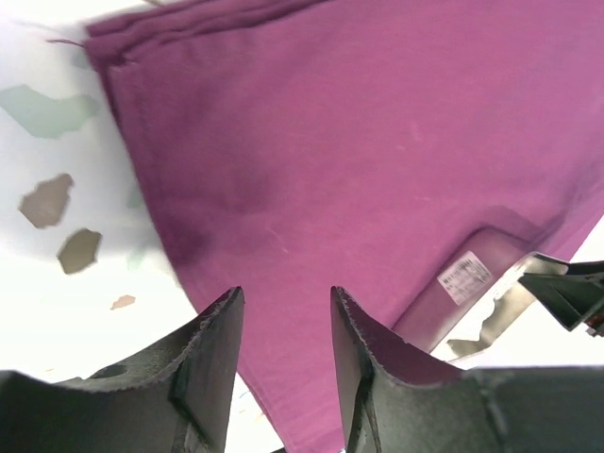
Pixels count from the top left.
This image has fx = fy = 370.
**Question:** Robot, how far are your fingertips from the cloth near (319, 145), in centimetres? Digits only.
**Answer:** 6.3

